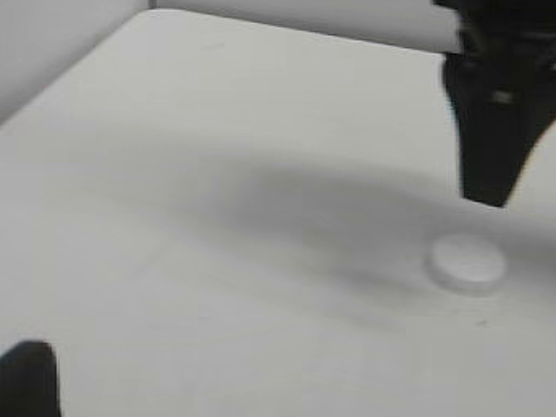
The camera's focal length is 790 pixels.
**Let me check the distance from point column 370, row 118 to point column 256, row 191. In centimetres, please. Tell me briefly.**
~12.5 cm

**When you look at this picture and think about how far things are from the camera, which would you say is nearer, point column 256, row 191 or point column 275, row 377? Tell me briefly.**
It's point column 275, row 377.

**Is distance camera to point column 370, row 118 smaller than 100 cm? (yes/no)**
Yes

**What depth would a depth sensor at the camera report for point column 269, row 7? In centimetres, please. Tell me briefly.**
The depth is 71.8 cm.

